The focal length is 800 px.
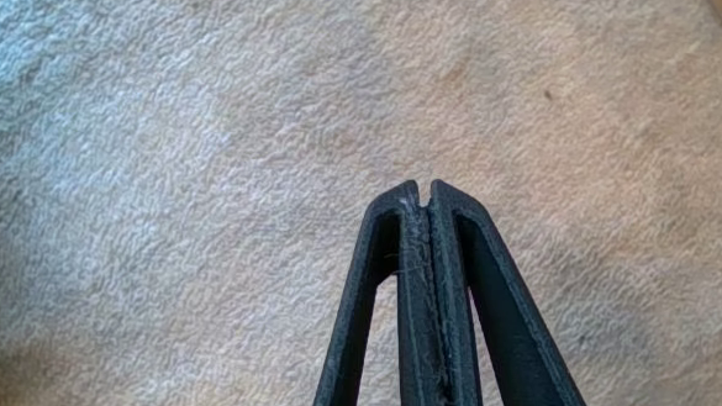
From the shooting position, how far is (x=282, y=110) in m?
0.634

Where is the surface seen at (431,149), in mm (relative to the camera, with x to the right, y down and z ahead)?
(54, -39, 634)

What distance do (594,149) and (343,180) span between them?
0.646 feet

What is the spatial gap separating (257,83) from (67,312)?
0.763ft

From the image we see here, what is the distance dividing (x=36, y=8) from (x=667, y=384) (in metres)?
0.574

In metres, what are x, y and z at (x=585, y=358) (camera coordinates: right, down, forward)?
(0.175, 0.123, 0.628)

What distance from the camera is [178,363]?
0.624 meters

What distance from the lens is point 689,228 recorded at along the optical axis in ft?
2.081

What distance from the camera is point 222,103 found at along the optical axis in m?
0.633

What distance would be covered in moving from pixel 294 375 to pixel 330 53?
0.253m

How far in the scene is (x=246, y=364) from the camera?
62.4 centimetres

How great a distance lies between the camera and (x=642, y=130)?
637 mm

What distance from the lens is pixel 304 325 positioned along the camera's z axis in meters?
0.626

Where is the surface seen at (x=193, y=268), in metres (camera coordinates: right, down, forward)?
(-0.131, 0.052, 0.627)

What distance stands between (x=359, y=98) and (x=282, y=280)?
15.4 centimetres

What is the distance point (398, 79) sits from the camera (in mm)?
636

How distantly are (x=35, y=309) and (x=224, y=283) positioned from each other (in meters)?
0.149

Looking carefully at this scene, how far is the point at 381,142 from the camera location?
2.080 ft
